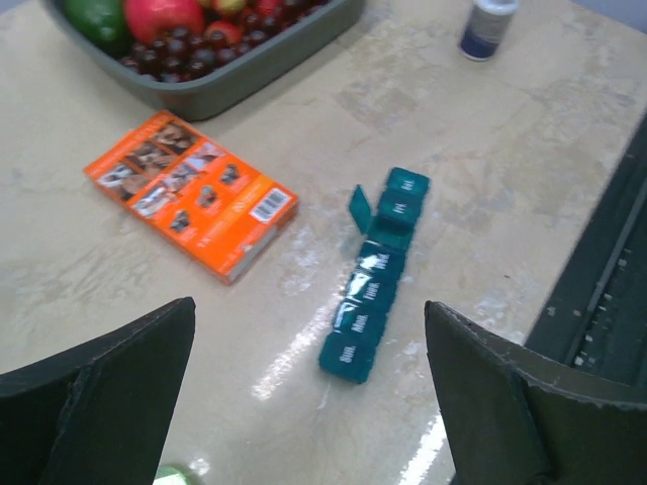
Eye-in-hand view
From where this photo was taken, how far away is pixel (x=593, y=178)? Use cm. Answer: About 41.5 centimetres
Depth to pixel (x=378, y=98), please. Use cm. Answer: About 45.1 centimetres
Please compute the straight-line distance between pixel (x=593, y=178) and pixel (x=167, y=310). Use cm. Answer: About 45.1 centimetres
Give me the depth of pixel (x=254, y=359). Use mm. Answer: About 310 millimetres
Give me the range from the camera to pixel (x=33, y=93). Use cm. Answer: About 42.9 centimetres
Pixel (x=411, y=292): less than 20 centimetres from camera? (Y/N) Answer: N
